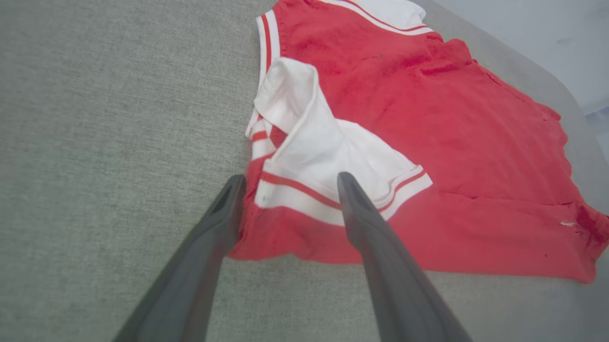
| farthest of point (402, 290) and point (480, 314) | point (480, 314) |
| point (170, 250) camera distance | 5 inches |
| nearer of point (427, 29) and point (103, 13) | point (103, 13) |
| lens-to-point (534, 308) distance | 9 inches |
| estimated 3D distance, point (170, 250) to point (402, 290) | 5 inches |
| point (209, 89) distance from lens | 6 inches |
| point (209, 89) to point (427, 29) dist | 10 inches |
